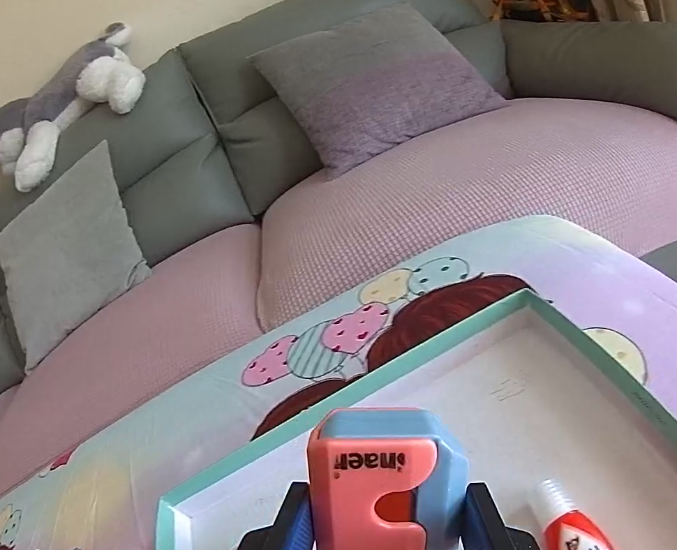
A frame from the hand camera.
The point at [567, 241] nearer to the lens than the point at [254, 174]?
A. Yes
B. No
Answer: A.
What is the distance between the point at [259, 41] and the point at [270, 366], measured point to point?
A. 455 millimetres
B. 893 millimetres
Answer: B.
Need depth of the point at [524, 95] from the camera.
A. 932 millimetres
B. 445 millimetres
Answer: A.
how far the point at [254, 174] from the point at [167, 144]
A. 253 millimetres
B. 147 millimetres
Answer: A.
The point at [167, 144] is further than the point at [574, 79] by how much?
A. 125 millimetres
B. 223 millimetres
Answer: B.
